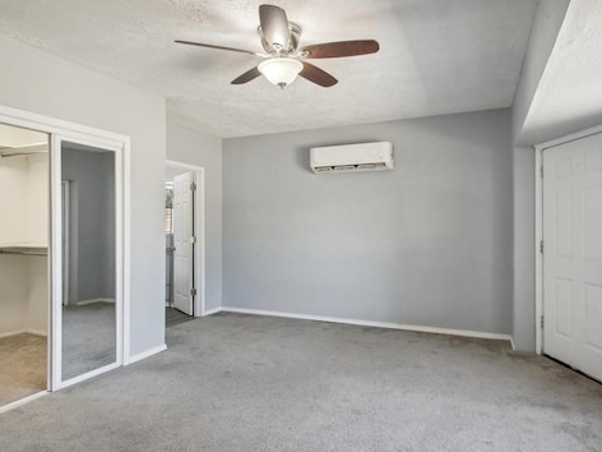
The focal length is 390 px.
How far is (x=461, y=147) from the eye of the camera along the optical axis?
13.8 ft

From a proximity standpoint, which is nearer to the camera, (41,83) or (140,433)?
(140,433)

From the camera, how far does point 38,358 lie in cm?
373

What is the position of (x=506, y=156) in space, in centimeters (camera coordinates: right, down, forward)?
(217, -73, 399)

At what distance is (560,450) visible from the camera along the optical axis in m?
2.09

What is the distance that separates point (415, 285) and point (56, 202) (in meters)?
3.52

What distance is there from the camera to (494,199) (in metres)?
4.06

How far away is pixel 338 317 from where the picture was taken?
4.91 m

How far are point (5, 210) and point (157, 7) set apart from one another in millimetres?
3387

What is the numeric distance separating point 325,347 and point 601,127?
3.02 m

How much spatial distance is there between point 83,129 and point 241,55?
4.48ft

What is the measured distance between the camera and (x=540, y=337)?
3.59m

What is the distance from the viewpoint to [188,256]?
536 cm

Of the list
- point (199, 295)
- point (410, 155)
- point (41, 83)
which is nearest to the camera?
point (41, 83)

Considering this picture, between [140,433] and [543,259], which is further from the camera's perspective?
[543,259]

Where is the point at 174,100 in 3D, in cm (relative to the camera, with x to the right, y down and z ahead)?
(-123, -123, 388)

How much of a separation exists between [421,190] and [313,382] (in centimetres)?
245

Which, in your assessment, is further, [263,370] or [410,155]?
[410,155]

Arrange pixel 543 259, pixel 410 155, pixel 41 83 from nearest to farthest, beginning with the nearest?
pixel 41 83
pixel 543 259
pixel 410 155

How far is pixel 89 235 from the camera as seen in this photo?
11.0 ft

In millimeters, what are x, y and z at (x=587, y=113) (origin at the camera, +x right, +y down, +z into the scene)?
(1956, -770, 2548)

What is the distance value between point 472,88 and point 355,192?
6.01 feet

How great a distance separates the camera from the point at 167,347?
3946 millimetres
